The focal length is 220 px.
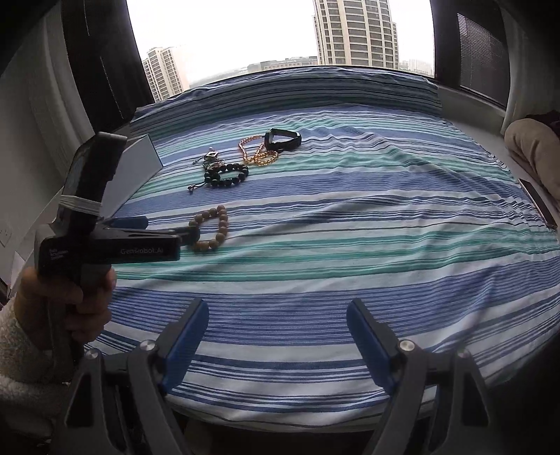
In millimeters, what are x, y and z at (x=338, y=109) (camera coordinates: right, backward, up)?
(190, -549, 406)

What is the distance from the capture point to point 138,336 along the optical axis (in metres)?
0.187

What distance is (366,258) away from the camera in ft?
0.694

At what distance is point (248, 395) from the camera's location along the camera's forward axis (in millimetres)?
142

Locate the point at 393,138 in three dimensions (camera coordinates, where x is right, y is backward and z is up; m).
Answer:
(0.259, -0.386, 0.230)

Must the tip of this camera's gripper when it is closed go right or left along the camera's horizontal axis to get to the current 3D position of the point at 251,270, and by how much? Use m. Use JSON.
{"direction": "left", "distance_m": 0.028}

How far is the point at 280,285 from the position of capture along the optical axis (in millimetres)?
208

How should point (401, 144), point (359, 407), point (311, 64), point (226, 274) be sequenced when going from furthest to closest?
1. point (311, 64)
2. point (401, 144)
3. point (226, 274)
4. point (359, 407)

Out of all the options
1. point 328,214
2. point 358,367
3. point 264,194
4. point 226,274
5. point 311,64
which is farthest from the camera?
point 311,64

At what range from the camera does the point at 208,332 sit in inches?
7.29

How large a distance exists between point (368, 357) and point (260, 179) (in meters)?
0.306

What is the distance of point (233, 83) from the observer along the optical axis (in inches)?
22.84

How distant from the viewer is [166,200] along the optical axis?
0.354 m

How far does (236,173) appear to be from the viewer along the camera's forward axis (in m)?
0.365

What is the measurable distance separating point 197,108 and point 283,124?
1.184 ft

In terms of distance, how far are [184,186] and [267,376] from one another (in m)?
0.350

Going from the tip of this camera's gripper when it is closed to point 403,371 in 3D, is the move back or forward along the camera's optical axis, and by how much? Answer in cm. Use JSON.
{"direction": "back", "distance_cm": 7.2}

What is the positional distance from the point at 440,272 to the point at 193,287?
272 millimetres

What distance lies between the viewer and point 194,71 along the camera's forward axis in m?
1.466

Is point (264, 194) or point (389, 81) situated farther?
point (389, 81)

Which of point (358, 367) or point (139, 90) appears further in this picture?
point (139, 90)

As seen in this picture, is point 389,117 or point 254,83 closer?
point 389,117

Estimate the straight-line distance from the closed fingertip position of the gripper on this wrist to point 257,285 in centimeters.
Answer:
8.7

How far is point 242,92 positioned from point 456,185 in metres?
0.664

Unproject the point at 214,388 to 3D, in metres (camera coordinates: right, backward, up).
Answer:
(-0.054, -0.148, -0.127)

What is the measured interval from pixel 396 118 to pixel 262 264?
57.3 cm

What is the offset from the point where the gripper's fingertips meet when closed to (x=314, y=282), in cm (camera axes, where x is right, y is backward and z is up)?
(3.5, -7.5, -0.4)
